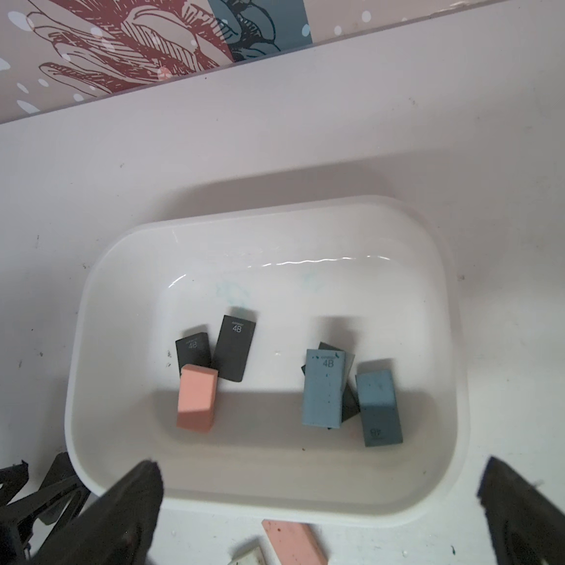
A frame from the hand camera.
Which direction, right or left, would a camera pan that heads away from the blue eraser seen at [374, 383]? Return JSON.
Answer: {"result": "left"}
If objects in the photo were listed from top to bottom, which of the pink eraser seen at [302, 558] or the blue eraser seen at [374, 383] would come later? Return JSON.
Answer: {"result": "the pink eraser"}
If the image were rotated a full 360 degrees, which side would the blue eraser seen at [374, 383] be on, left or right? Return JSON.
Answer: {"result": "right"}
